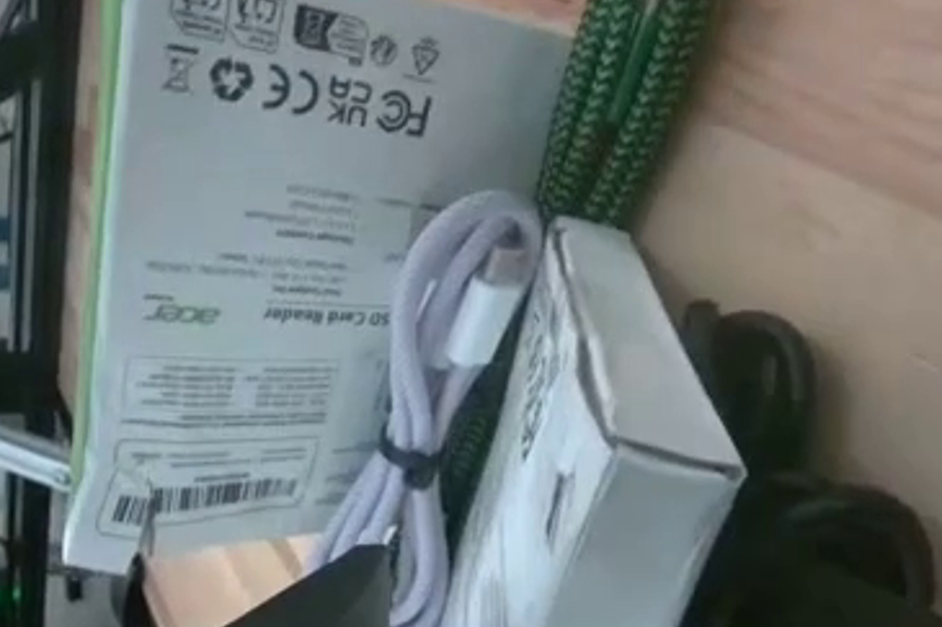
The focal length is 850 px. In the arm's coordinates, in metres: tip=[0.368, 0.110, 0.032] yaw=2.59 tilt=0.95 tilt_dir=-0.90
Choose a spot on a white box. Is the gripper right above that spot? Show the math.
White box: at (615, 473)
Where the gripper would land: (577, 574)
Error right in the image ≈ 0.025 m
Error up in the image ≈ 0.018 m
Image right, in the arm's axes = (cos(yaw), sin(yaw)) = (cos(2.59), sin(2.59)) = (-0.852, 0.524)
Image up, in the arm's axes = (-sin(yaw), cos(yaw)) = (-0.524, -0.852)
Move = error right × image right + error up × image up = 0.025 × (-0.852, 0.524) + 0.018 × (-0.524, -0.852) = (-0.031, -0.002) m
New position = tip + move = (0.368, 0.110) + (-0.031, -0.002) = (0.337, 0.108) m
Length of the move = √((-0.031)² + (-0.002)²) = 0.031 m
Lined up (within 0.02 m)? 0.031 ≥ 0.02, so no
